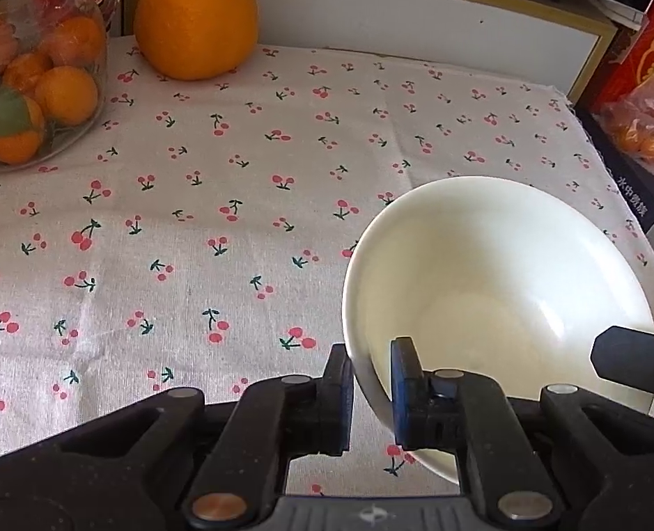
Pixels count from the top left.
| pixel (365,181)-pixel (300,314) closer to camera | pixel (300,314) |
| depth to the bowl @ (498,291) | 19.6 centimetres |
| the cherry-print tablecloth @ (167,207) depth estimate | 29.1 centimetres |
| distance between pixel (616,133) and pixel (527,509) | 69.4 centimetres |
